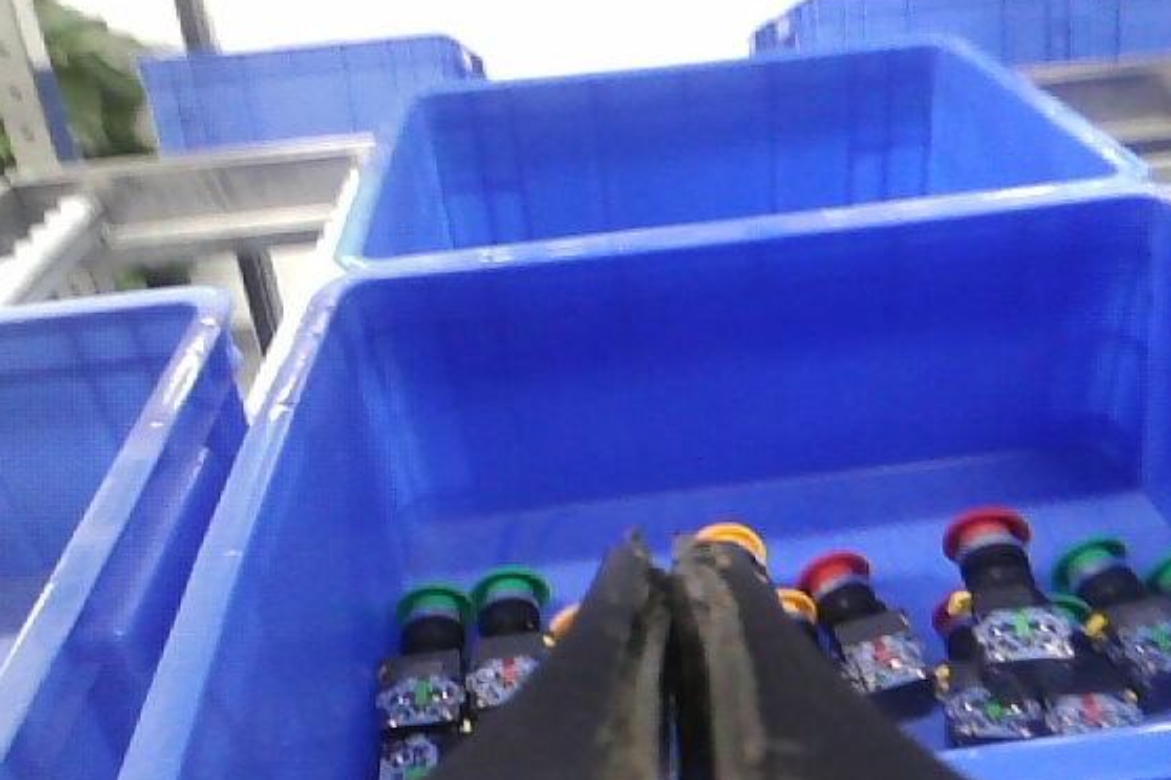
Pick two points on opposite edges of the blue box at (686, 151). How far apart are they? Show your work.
True span ~ 43.0 cm
Endpoints: (363, 184), (1071, 113)
Apparent span = sqrt((1071 - 363)**2 + (184 - 113)**2) = 712 px
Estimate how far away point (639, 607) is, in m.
0.11
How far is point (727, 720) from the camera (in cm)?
8.5
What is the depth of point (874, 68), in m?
0.80
